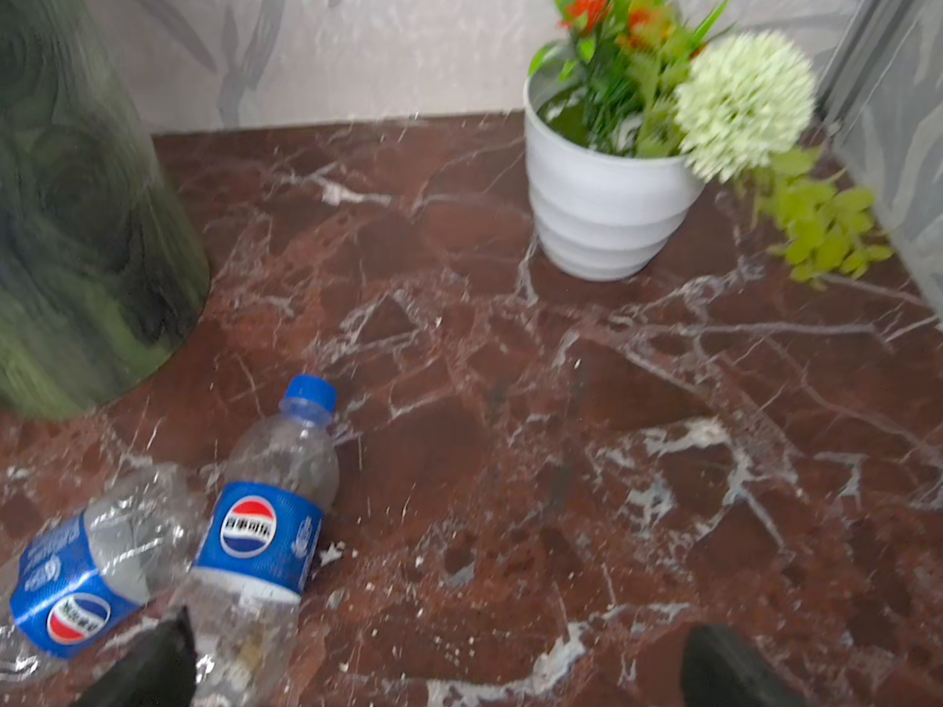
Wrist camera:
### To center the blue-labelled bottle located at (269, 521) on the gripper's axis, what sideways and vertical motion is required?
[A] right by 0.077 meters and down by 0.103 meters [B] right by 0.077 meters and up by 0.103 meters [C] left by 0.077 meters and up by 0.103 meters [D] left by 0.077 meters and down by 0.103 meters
D

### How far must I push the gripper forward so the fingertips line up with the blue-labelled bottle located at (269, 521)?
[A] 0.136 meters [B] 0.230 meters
A

